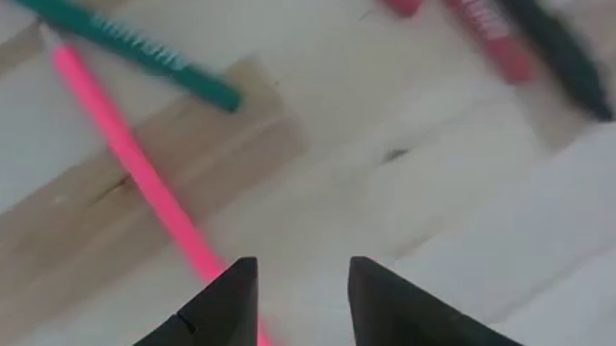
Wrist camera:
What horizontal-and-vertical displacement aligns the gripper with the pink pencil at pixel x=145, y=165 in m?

0.049 m to the left and 0.012 m up.

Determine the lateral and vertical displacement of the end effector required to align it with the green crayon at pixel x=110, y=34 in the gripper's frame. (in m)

About 0.058 m to the left and 0.053 m up.

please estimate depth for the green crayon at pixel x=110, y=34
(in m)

It's roughly 0.144 m from the lens.

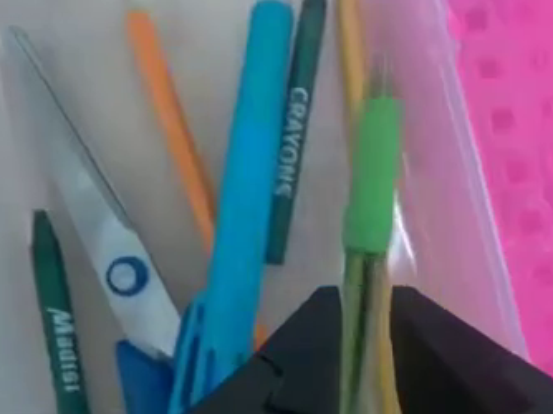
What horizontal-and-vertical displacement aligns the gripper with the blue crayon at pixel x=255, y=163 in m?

0.026 m to the left and 0.018 m up.

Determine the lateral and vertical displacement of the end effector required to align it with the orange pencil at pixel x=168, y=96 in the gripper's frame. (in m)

About 0.052 m to the left and 0.033 m up.

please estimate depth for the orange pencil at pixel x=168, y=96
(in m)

It's roughly 0.154 m from the lens.

